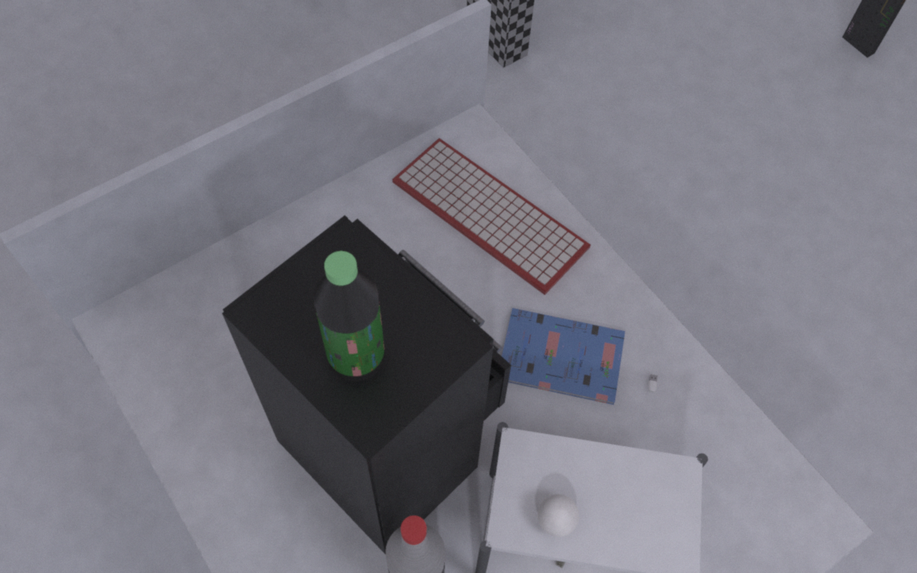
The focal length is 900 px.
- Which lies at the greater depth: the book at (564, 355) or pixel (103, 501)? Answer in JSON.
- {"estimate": "pixel (103, 501)"}
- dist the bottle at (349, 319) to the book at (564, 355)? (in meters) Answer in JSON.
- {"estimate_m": 0.67}
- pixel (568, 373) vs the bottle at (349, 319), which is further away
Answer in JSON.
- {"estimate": "pixel (568, 373)"}
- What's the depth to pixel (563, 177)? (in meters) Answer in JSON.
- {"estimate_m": 2.43}
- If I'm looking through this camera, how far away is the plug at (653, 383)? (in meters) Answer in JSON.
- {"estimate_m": 1.46}
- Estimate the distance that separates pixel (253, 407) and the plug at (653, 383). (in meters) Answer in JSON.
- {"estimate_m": 0.64}
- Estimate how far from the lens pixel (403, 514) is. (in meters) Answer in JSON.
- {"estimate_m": 1.24}
